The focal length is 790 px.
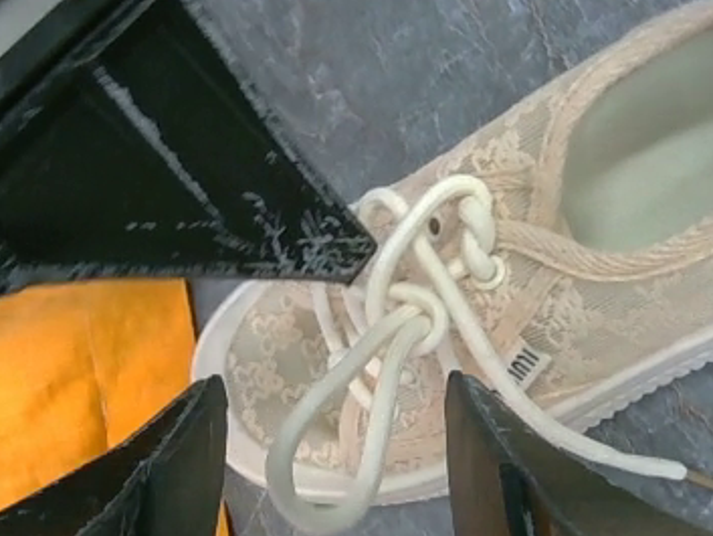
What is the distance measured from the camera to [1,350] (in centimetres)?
34.6

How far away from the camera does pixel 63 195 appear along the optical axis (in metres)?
0.154

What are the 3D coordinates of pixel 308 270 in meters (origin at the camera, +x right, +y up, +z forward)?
(-0.011, -0.001, 0.184)

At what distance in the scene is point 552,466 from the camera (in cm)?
10.1

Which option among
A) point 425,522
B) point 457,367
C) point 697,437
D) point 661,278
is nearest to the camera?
point 661,278

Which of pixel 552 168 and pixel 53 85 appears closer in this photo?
pixel 53 85

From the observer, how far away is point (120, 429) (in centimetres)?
34.2

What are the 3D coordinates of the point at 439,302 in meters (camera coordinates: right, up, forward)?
(0.020, -0.009, 0.195)

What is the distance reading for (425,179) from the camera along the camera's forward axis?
0.700ft

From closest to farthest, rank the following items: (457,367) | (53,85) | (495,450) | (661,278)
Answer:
1. (495,450)
2. (53,85)
3. (661,278)
4. (457,367)

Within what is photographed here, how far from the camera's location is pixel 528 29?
259mm

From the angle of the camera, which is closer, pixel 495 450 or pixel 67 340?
pixel 495 450

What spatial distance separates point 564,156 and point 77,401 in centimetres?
24.5

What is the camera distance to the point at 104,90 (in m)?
0.155

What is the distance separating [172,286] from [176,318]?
0.047 ft

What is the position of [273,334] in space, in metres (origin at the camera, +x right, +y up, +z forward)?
(-0.028, -0.022, 0.265)

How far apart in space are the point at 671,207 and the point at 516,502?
0.122 metres

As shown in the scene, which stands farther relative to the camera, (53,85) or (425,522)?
(425,522)

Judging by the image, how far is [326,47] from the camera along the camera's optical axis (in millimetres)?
307

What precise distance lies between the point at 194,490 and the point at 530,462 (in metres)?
0.048

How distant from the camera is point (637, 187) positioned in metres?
0.199

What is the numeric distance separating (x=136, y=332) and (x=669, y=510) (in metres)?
0.224

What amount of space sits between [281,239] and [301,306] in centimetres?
8.3
